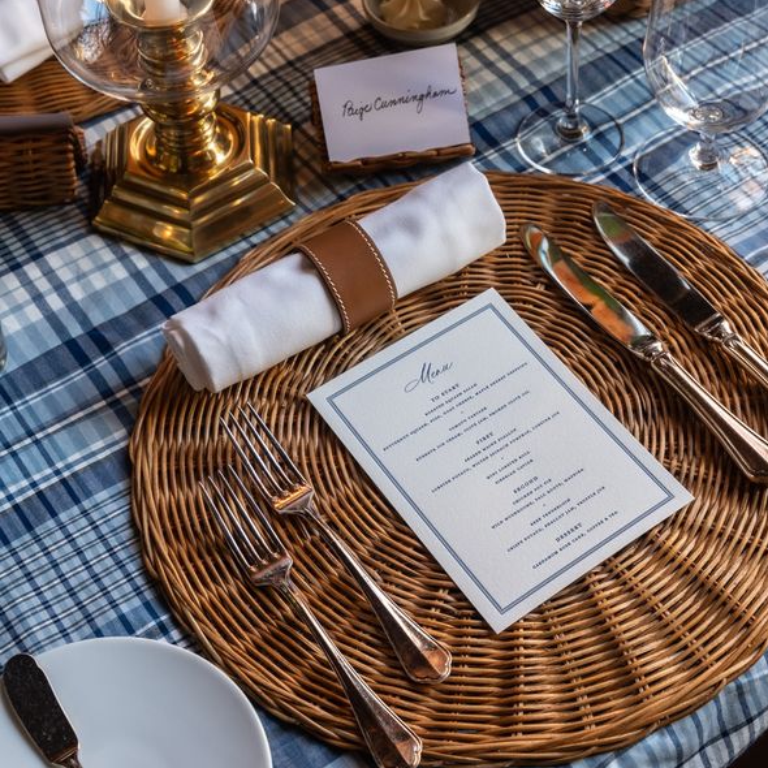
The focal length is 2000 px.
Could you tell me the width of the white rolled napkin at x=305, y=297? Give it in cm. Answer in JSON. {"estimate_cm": 4.7}
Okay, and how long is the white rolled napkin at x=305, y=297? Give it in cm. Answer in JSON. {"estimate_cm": 19.0}
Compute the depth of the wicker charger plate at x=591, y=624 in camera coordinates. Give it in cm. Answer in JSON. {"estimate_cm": 96.2}
